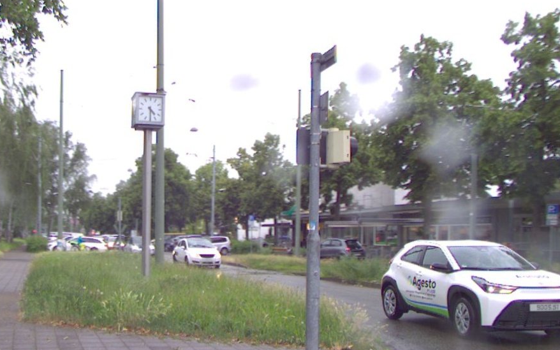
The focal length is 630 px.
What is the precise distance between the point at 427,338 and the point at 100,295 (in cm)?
584

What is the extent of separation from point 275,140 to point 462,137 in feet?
92.7

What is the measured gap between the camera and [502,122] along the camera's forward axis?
3000cm

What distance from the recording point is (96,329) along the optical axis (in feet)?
30.0

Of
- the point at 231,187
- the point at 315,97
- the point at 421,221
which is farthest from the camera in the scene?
the point at 231,187

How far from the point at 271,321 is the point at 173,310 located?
5.07 ft

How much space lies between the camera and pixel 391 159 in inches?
1521

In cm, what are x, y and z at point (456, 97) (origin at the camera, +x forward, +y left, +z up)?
(3864, -969, 406)

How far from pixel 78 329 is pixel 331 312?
13.1 feet

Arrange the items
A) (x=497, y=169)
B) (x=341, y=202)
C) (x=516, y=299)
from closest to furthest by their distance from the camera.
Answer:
(x=516, y=299), (x=497, y=169), (x=341, y=202)

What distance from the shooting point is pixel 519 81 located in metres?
31.9

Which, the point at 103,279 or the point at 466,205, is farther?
the point at 466,205

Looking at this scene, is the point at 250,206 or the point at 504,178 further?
the point at 250,206

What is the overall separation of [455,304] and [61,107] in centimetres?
3312

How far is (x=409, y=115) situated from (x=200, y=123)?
13341 millimetres

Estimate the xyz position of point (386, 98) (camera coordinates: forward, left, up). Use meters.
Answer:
(40.39, -6.14, 4.33)

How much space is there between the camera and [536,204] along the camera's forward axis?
33.4 meters

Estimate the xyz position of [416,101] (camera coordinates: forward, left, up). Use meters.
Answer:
(37.67, -7.35, 3.86)

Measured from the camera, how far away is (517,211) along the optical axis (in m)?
42.1

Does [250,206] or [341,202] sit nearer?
[341,202]

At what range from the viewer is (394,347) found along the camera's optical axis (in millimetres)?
9386

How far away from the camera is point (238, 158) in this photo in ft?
231

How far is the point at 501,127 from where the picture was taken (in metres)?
30.2
